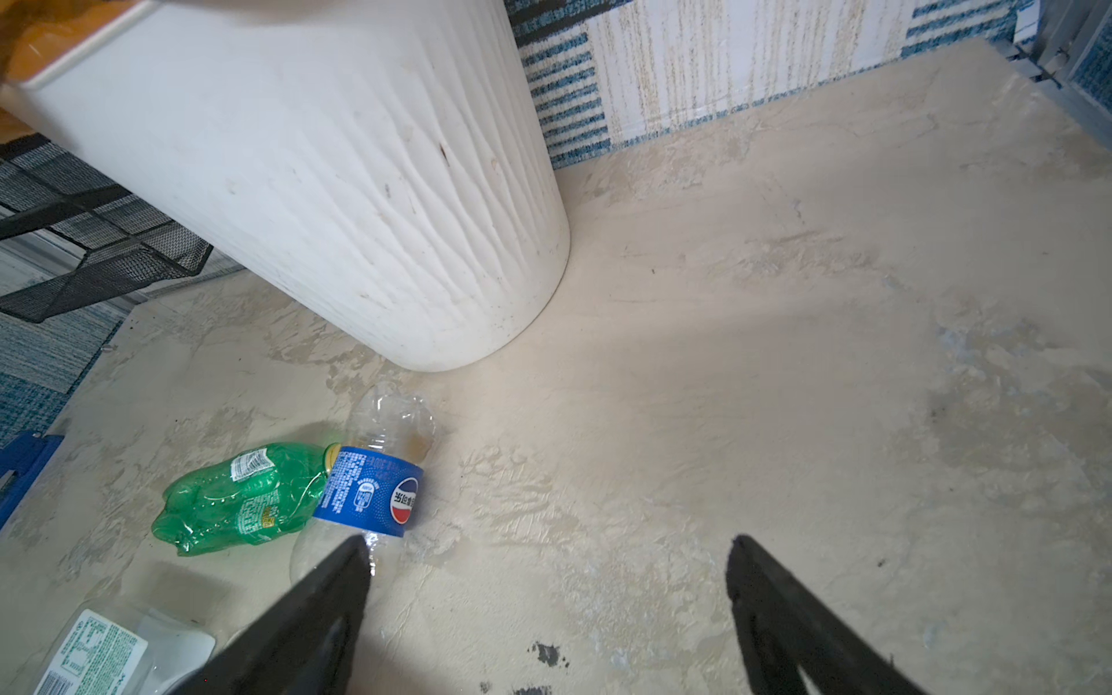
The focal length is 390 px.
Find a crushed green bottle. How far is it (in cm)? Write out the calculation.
Position in the image: (241, 500)
Endpoints: (234, 458), (264, 542)
Apparent size = √((264 − 234)² + (542 − 458)²) = 89 px
Real size ≈ 6.5 cm
Distance from the camera = focal length × real size ÷ apparent size = 390 × 6.5 ÷ 89 = 28.5 cm
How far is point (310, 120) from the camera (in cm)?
16.5
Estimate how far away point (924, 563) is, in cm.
17.8
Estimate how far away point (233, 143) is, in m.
0.165
